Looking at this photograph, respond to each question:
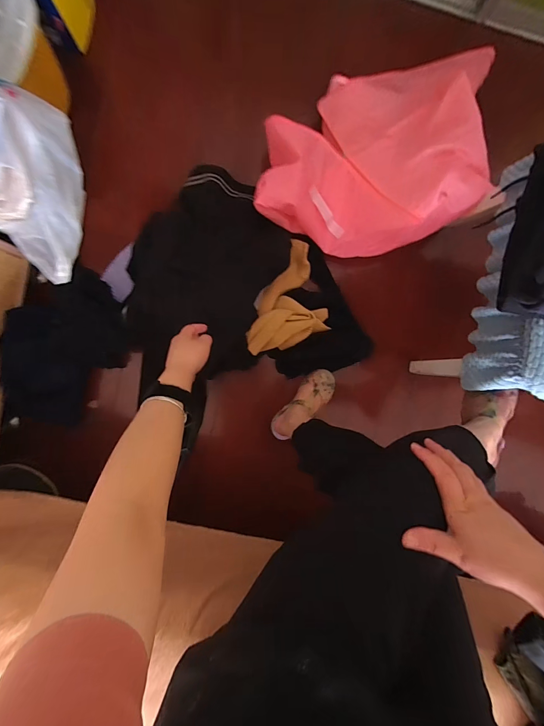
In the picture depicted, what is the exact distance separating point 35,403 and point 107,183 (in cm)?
62.2

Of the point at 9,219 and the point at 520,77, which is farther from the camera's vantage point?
the point at 520,77

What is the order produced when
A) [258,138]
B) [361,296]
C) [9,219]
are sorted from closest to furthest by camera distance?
[9,219]
[258,138]
[361,296]

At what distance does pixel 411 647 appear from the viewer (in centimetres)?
34.1

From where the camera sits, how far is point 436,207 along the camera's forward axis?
712 mm

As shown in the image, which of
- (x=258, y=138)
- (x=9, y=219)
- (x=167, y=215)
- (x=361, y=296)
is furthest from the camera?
(x=361, y=296)

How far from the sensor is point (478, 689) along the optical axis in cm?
36.2

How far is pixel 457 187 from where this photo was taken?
0.72m

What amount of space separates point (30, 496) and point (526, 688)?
0.90 metres

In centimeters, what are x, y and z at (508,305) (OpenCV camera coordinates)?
(36.7, -9.0, 49.2)

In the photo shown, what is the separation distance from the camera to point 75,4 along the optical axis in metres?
0.77

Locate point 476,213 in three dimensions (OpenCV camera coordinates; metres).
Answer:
(0.492, -0.360, 0.764)

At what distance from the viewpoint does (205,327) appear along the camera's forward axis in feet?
1.91

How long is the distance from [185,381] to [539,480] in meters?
2.22

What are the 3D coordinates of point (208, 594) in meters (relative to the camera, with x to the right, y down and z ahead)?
(-0.098, 0.354, 0.487)

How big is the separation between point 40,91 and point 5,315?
476 mm

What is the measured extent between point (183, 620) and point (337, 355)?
2.217 feet

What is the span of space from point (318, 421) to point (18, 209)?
714mm

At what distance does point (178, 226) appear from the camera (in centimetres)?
73.4

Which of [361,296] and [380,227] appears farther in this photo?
[361,296]

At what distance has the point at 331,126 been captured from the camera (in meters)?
0.81

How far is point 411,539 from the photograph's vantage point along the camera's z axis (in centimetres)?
31.3
